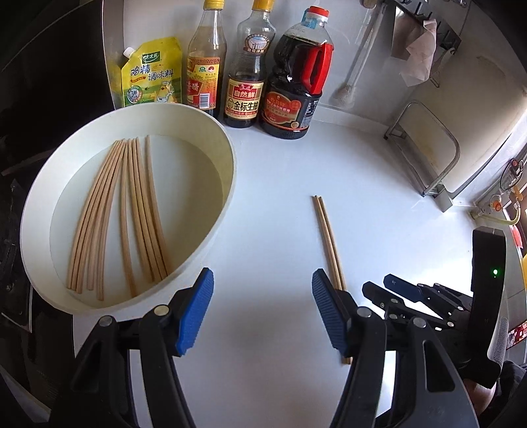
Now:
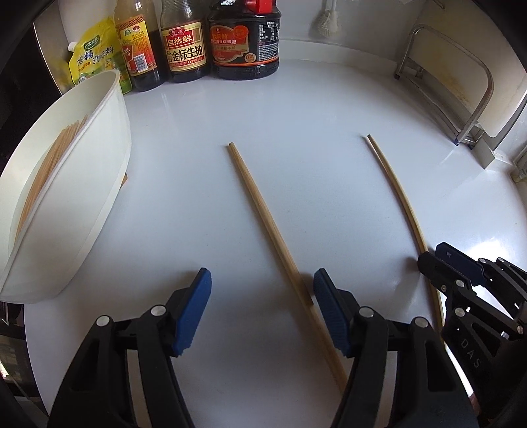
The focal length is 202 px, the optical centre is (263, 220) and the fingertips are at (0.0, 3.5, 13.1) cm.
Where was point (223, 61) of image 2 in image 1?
[273, 122]
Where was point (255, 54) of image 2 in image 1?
[299, 123]
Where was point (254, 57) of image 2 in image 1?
[297, 124]
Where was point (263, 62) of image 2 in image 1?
[301, 129]
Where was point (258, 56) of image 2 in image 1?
[300, 124]
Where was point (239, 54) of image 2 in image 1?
[288, 120]
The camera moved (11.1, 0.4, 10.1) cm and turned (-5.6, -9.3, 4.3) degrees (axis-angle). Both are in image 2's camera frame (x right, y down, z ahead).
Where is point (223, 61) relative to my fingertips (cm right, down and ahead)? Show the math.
In image 1: (273, 122)
Lens distortion: too large to triangulate
Depth by eye ≈ 21.0 cm
Right of the camera ≈ -5.4 cm
Down from the camera ≈ -21.7 cm
From the fingertips = (right, down, depth) - fingertips = (-5.4, -21.7, 21.0) - (0.0, 3.5, 13.1) = (-5.4, -25.2, 7.9) cm
If I closed now, would that point be between the fingertips? no
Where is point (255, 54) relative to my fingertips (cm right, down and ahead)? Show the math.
In image 1: (299, 123)
Lens distortion: too large to triangulate
Depth by eye ≈ 19.9 cm
Right of the camera ≈ -1.0 cm
Down from the camera ≈ -21.7 cm
From the fingertips = (right, down, depth) - fingertips = (-1.0, -21.7, 19.9) - (0.0, 3.5, 13.1) = (-1.0, -25.2, 6.8) cm
If I closed now, would that point be between the fingertips? no
